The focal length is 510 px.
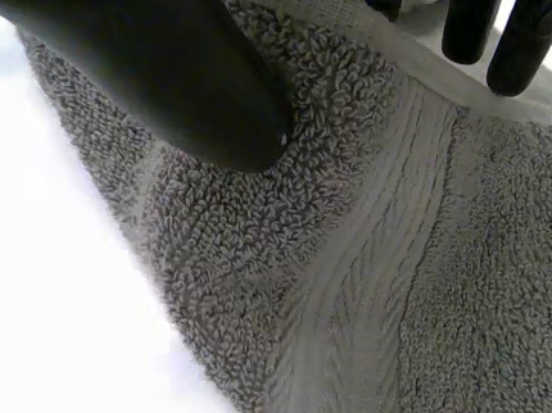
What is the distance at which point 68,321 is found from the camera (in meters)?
0.271

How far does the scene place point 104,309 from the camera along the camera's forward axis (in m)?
0.274

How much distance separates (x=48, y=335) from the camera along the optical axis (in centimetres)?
26.7

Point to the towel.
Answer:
(442, 323)

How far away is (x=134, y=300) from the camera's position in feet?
0.908
